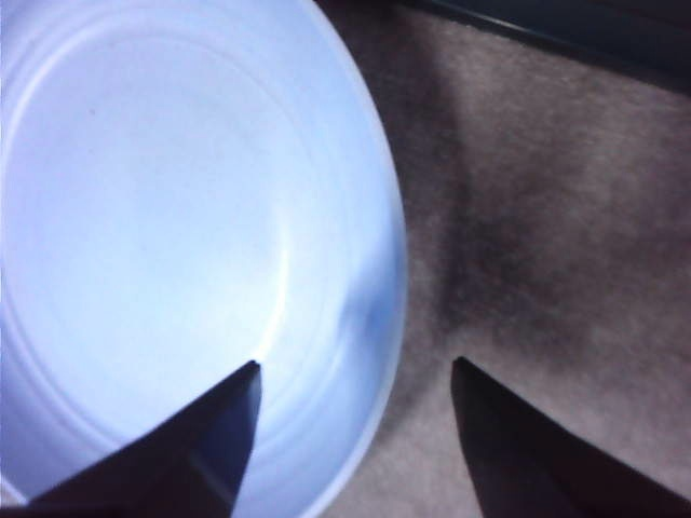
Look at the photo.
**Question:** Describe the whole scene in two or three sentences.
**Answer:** A round, pale dish with a raised rim fills the left side of the view, resting on a mottled grey-brown surface. Two dark gripper fingers reach in from the bottom edge, one of them overlapping the dish. A dark edge or object runs along the top right.

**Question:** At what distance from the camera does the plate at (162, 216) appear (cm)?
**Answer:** ~16.1 cm

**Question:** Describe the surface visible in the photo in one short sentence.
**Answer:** The surface is a mottled grey-brown.

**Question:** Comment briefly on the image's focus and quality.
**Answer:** Soft, slightly blurry and grainy.

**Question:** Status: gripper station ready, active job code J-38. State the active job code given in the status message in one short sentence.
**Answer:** The active job code is J-38.

